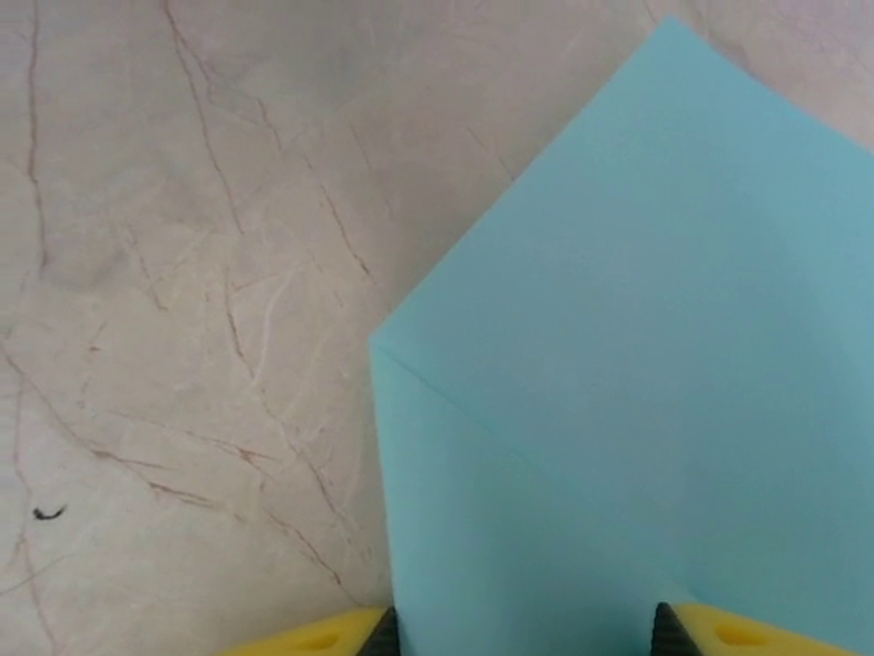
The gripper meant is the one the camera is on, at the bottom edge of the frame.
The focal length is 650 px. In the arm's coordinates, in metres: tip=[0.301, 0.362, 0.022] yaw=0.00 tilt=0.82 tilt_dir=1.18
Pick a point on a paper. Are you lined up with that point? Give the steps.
Paper: pixel (701, 369)
Where the gripper would land if it went straight down: (518, 637)
Error right in the image ≈ 0.036 m
Error up in the image ≈ 0.046 m
Image right, in the arm's axes = (cos(yaw), sin(yaw)) = (cos(0.00), sin(0.00)) = (1.000, 0.000)
Image up, in the arm's axes = (-sin(yaw), cos(yaw)) = (0.000, 1.000)
Move = error right * image right + error up * image up = 0.036 * (1.000, 0.000) + 0.046 * (0.000, 1.000) = (0.036, 0.046) m
Target = tip + move = (0.301, 0.362) + (0.036, 0.046) = (0.337, 0.408) m
Distance to move = sqrt(0.036^2 + 0.046^2) = 0.058 m
Lined up (within 0.02 m)? 0.058 >= 0.02, so no
